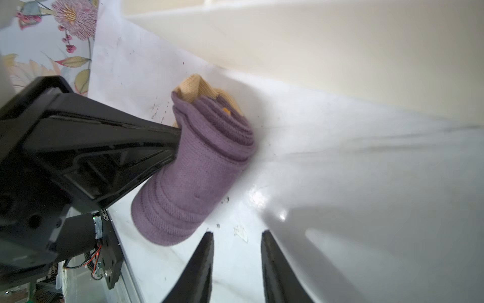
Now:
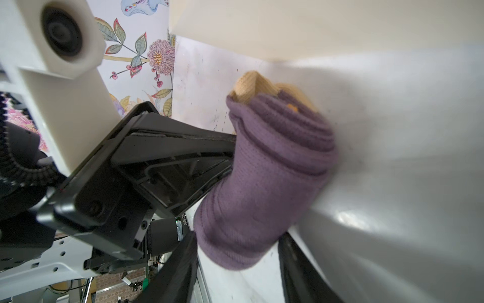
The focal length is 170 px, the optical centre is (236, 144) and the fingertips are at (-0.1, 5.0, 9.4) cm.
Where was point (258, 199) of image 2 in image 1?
[199, 181]
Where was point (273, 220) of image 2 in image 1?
[210, 195]
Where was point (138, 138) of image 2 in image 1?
[62, 122]
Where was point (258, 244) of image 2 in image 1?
[197, 216]
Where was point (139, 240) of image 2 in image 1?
[52, 241]
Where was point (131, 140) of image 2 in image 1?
[51, 123]
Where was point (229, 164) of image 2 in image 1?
[170, 153]
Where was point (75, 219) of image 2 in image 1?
out of view
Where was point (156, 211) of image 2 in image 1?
[78, 205]
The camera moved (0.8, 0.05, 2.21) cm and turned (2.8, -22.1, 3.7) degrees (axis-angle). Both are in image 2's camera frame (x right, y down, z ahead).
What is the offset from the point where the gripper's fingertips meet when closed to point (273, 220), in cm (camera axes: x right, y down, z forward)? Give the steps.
Same point in image 1: (210, 195)
Lens distortion: small
With the camera's turn undone = (210, 195) rotated by (-2.8, 22.1, -3.7) degrees = (280, 205)
Shift in y = 205 - 220 = -15 px
Pixels from centre = 205 - 144 = 61 px
Depth = (focal length · move down - pixels from centre · move ahead) / shift = (170 · 0.05 - 61 · 2.21) / (-15) = (8.5 - 134.81) / (-15) = -126.31 / (-15) = 8.4 cm
Right of the camera ≈ 1.8 cm
Down from the camera ≈ 3.5 cm
Offset = (right, down, depth) - fingertips = (1.8, 3.5, 8.4) - (-0.1, 5.0, 9.4) = (1.9, -1.5, -1.0) cm
Would closing now pinch that exact spot? no
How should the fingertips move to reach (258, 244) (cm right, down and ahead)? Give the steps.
Same point in image 1: (197, 216)
Lens distortion: small
With the camera's turn undone = (197, 216) rotated by (-2.8, 22.1, -3.7) degrees = (268, 226)
Shift in y = 226 - 244 = -18 px
Pixels from centre = 226 - 144 = 82 px
Depth = (focal length · move down - pixels from centre · move ahead) / shift = (170 · 0.05 - 82 · 2.21) / (-18) = (8.5 - 181.22) / (-18) = -172.72 / (-18) = 9.6 cm
Right of the camera ≈ 1.2 cm
Down from the camera ≈ 5.3 cm
Offset = (right, down, depth) - fingertips = (1.2, 5.3, 9.6) - (-0.1, 5.0, 9.4) = (1.3, 0.3, 0.2) cm
Would closing now pinch that exact spot? yes
